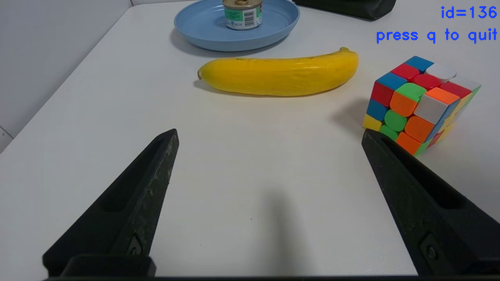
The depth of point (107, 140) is 25.6 cm.
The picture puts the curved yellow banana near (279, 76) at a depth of 26.8 cm.
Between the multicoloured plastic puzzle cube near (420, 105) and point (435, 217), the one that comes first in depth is point (435, 217).
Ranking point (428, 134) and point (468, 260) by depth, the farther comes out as point (428, 134).
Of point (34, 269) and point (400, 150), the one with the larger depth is point (34, 269).
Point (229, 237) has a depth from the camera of 17.8 cm.
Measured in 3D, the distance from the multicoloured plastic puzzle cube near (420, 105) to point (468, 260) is 15.3 cm.
